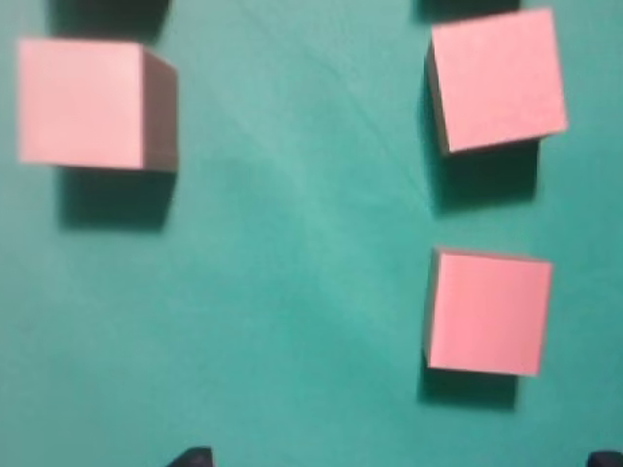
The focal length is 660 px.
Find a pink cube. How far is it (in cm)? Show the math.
Location: (98, 101)
Opposite edges: (98, 42), (98, 166)
Size in pixels = 166 - 42 = 124 px
Real size ~ 2.9 cm
Distance = focal length * real size / size in pixels = 660 * 2.9 / 124 = 15.4 cm
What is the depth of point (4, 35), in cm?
18.7
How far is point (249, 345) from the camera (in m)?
0.201
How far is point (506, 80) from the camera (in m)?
0.165
